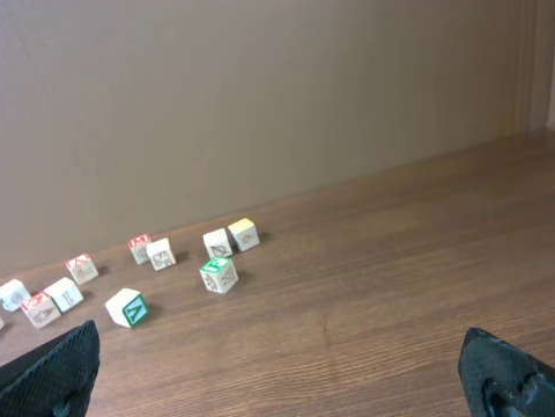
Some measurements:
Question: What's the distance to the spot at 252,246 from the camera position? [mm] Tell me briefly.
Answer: Relative to the camera, the spot at 252,246 sits at a depth of 519mm.

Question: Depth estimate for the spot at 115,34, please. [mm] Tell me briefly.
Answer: In camera coordinates, the spot at 115,34 has a depth of 509mm.

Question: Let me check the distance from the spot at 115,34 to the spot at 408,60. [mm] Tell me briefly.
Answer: Going straight from the spot at 115,34 to the spot at 408,60 covers 429mm.

